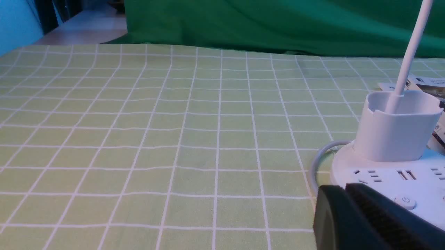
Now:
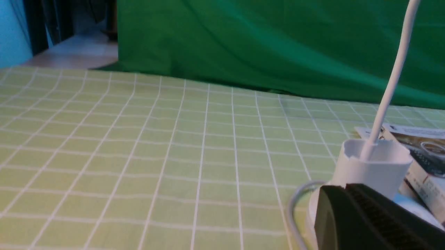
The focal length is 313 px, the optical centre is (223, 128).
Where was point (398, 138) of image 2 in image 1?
[425, 90]
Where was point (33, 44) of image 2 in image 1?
[43, 23]
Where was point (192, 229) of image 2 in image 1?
[213, 198]
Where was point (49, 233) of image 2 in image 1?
[74, 207]
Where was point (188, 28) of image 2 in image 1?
out of view
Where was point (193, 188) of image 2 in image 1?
[212, 156]
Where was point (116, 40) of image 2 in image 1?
[123, 11]
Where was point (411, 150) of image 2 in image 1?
[441, 101]
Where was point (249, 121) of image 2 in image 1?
[265, 85]
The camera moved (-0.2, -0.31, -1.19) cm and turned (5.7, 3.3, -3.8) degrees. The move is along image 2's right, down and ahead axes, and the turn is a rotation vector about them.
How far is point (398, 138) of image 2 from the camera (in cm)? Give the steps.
In image 1: (425, 90)
Lens distortion: small
Corrected for the turn = (425, 90) rotated by (-5.7, -3.3, 3.8) degrees = (400, 134)
Parallax in y = 134 − 138 = -4 px, too small to triangulate
Estimated depth ≈ 43.9 cm
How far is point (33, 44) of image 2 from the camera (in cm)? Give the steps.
In image 1: (43, 23)
Lens distortion: small
Corrected for the turn = (43, 23) rotated by (-5.7, -3.3, 3.8) degrees = (31, 41)
Parallax in y = 41 − 44 = -3 px, too small to triangulate
Estimated depth ≈ 86.0 cm
